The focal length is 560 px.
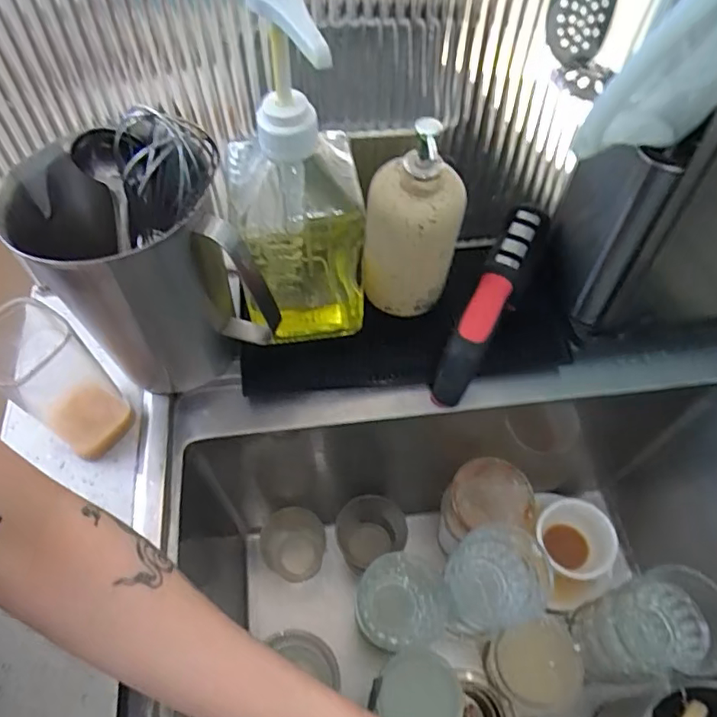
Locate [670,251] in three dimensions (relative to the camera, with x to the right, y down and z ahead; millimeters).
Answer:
(238, -81, 436)

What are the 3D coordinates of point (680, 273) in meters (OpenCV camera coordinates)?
(0.257, -0.067, 0.453)

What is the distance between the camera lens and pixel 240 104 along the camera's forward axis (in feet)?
1.467

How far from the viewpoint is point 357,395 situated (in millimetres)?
512

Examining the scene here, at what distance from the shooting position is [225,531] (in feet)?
2.277

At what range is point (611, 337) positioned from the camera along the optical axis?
20.00 inches

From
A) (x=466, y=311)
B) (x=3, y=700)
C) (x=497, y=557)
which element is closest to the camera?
(x=3, y=700)

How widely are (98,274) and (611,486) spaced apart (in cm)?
66.7

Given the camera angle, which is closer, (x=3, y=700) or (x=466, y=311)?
(x=3, y=700)

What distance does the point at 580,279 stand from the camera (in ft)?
1.715

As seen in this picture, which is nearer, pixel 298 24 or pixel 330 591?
pixel 298 24

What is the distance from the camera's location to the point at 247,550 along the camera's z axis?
72.4 centimetres

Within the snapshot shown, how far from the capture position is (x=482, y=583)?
1.790 feet

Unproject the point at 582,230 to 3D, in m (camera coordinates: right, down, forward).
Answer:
(0.201, -0.114, 0.512)

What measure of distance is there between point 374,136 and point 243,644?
1.274ft

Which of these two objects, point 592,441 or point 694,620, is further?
point 592,441

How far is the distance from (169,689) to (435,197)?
1.241 feet

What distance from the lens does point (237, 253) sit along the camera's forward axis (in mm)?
385

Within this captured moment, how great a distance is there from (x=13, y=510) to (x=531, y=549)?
1.443 ft

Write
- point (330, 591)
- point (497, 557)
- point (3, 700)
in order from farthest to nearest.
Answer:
point (330, 591), point (497, 557), point (3, 700)

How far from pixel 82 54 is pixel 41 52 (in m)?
0.026

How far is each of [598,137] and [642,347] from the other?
0.240 metres

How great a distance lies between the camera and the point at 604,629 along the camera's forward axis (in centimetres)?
52.6
